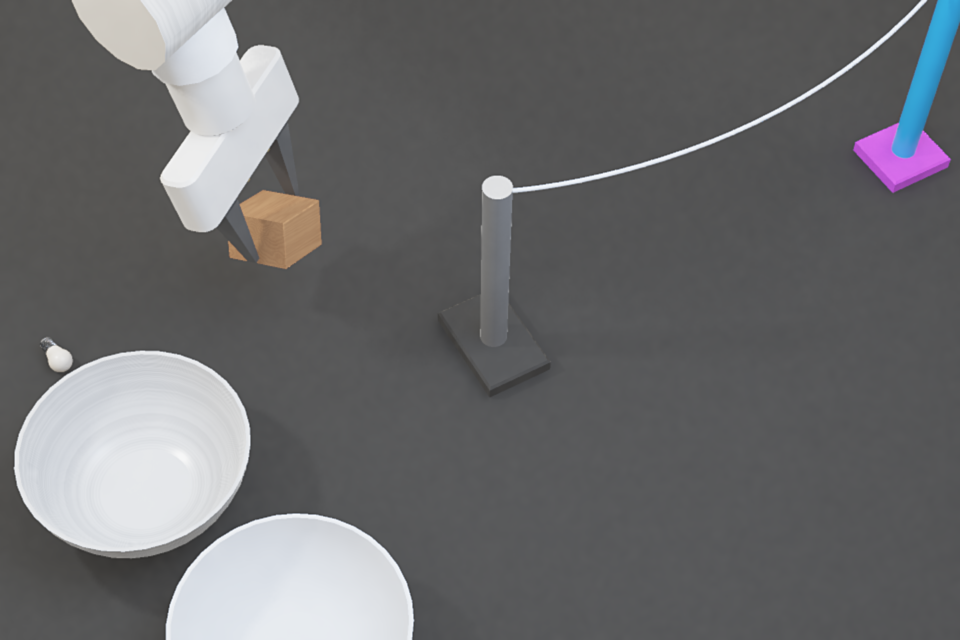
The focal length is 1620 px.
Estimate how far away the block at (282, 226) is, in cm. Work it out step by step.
Real size ≈ 6.1 cm
Edges: (252, 236), (319, 215)
Size in the image = √((319 − 252)² + (236 − 215)²) = 70 px
Depth = focal length × real size ÷ size in the image = 1620 × 6.1 ÷ 70 = 141.2 cm
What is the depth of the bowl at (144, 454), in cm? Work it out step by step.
Real size ≈ 18.0 cm
Edges: (15, 454), (248, 454)
Size in the image = 248 − 15 = 233 px
Depth = focal length × real size ÷ size in the image = 1620 × 18.0 ÷ 233 = 125.2 cm
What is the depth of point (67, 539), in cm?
121.5
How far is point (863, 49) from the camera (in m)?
1.62
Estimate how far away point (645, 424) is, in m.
1.36
